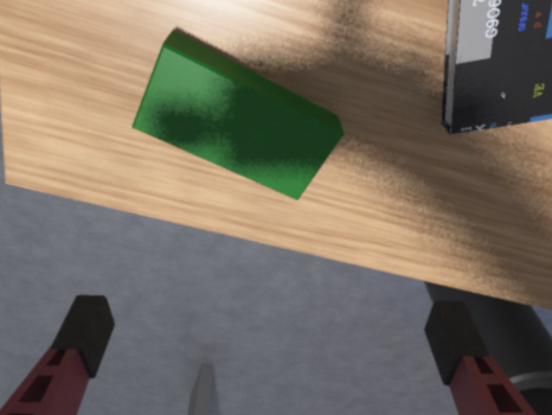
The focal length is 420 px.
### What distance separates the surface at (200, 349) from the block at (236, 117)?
About 1.392m.

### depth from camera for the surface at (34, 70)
About 0.219m.

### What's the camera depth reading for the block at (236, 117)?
About 0.210m.

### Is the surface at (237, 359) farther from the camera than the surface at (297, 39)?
Yes.

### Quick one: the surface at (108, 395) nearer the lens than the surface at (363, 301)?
No.

